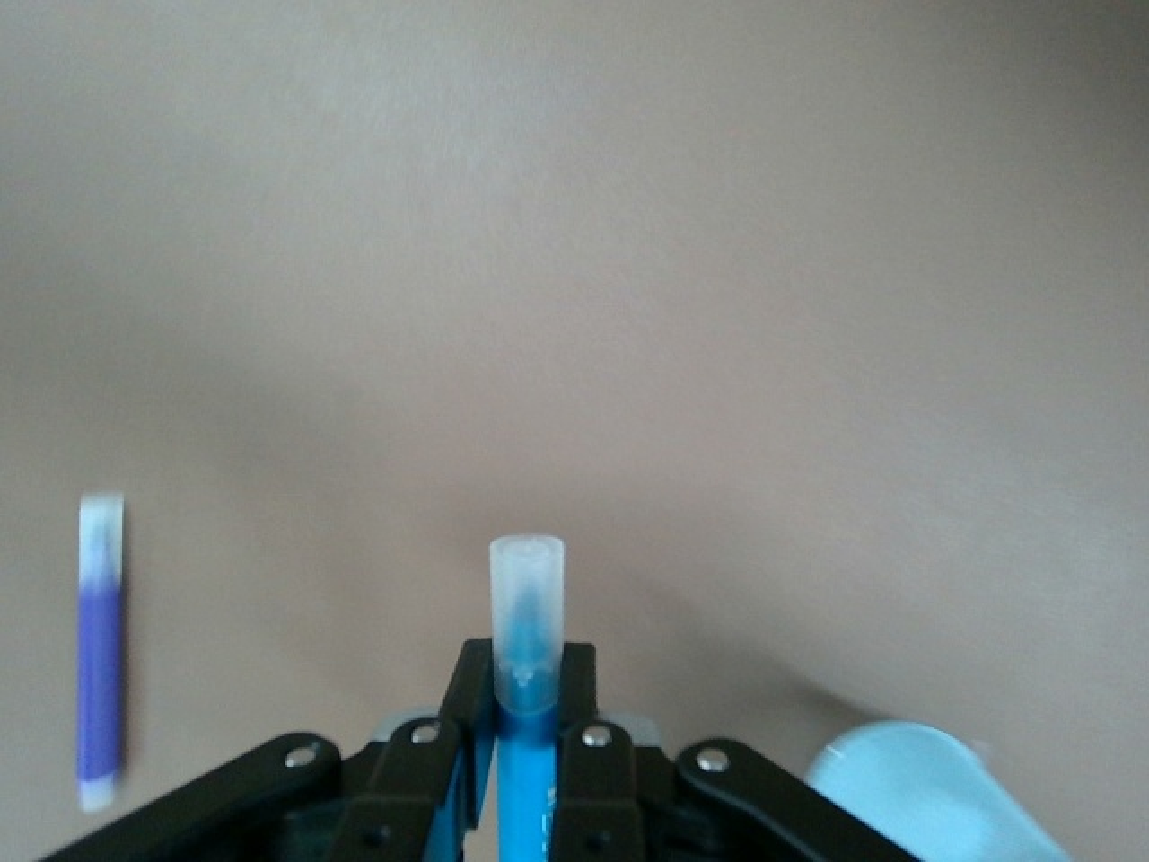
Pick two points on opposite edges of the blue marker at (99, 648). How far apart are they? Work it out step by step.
True span ≈ 14.4 cm
Opposite edges: (98, 809), (101, 494)
Apparent span = sqrt((101 - 98)^2 + (809 - 494)^2) = 315 px
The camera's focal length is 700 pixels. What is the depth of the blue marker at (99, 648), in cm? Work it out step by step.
Distance from the camera = focal length * true span / apparent span = 700 * 14.4 / 315 = 32.0 cm
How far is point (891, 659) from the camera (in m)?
0.297
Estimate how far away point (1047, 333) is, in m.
0.282
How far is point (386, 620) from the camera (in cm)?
30.0
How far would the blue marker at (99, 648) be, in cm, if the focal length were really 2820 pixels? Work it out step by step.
Distance from the camera = focal length * true span / apparent span = 2820 * 14.4 / 315 = 128.9 cm
